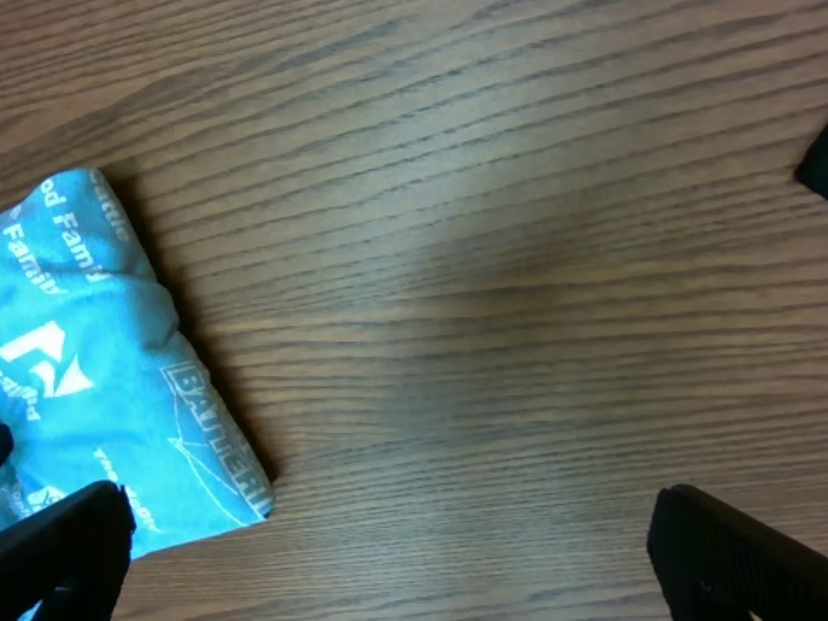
How far to the left or right of where the gripper is pointing is the blue cloth seen at (x=9, y=321)? [cm] Answer in a sentence.

The lateral shift required before the jaws line up with the blue cloth seen at (x=9, y=321) is 17.6 centimetres left.

How far ahead, along the approach direction, is the blue cloth seen at (x=9, y=321) from the gripper fingers? [cm] Answer in a sentence.

Projected onto the approach axis, the distance from the fingertips to the blue cloth seen at (x=9, y=321) comes to 15.6 centimetres.

